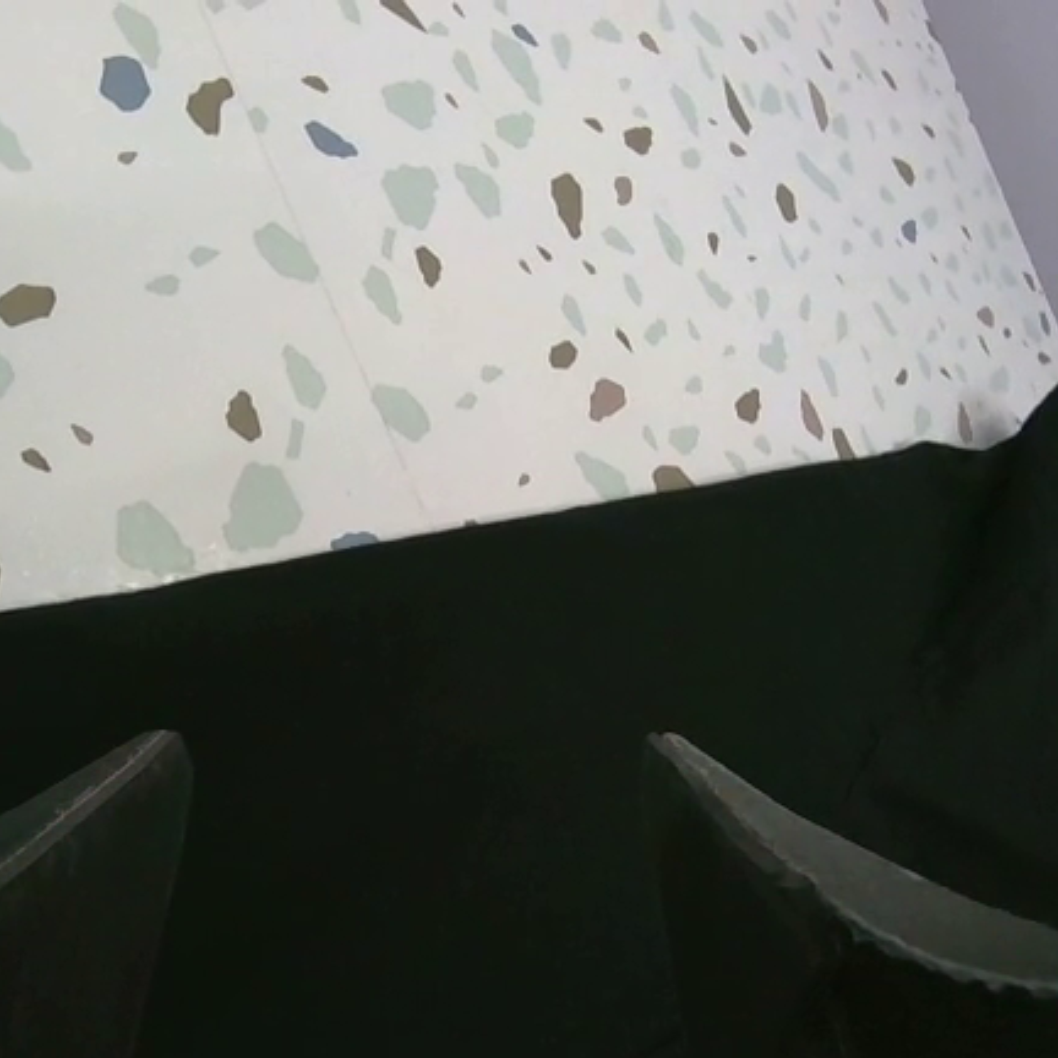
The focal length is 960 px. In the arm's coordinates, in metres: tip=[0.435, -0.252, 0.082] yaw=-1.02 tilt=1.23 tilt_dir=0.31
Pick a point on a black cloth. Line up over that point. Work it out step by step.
Black cloth: pixel (412, 978)
Going straight down, the gripper lands at: (241, 794)
Gap right in the picture ~ 0.044 m
Gap up in the picture ~ -0.039 m
Picture right, in the arm's axes = (cos(yaw), sin(yaw)) = (cos(-1.02), sin(-1.02)) = (0.523, -0.852)
Picture up, in the arm's axes = (-sin(yaw), cos(yaw)) = (0.852, 0.523)
Move = gap right * picture right + gap up * picture up = 0.044 * (0.523, -0.852) + (-0.039) * (0.852, 0.523) = (-0.010, -0.058) m
Target = tip + move = (0.435, -0.252) + (-0.010, -0.058) = (0.425, -0.310) m
Distance to move = sqrt((-0.010)**2 + (-0.058)**2) = 0.059 m
Lined up already (within 0.02 m)? 0.059 >= 0.02, so no
